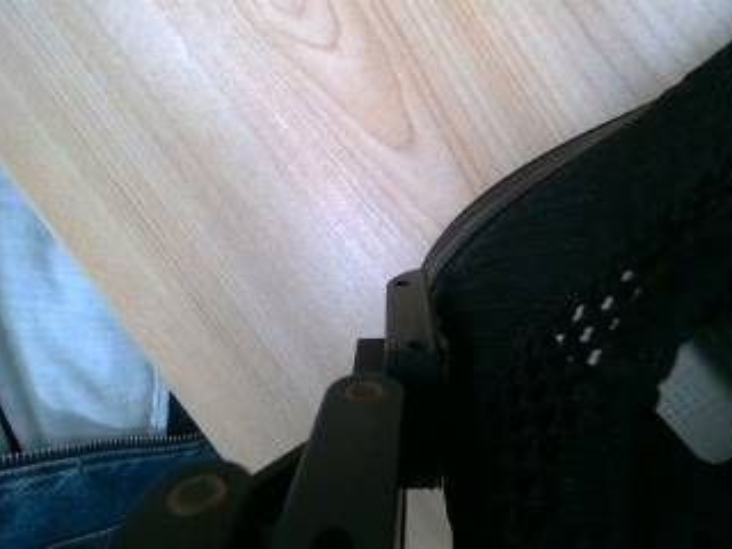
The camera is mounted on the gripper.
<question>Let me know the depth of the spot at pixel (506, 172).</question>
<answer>It's 0.139 meters away.</answer>
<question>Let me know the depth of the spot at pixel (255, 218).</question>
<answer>It's 0.161 meters away.</answer>
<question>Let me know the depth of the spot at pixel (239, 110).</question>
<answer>It's 0.156 meters away.</answer>
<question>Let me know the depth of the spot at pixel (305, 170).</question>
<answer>It's 0.154 meters away.</answer>
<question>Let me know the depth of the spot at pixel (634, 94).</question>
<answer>It's 0.126 meters away.</answer>
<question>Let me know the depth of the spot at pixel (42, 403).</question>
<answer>It's 0.265 meters away.</answer>
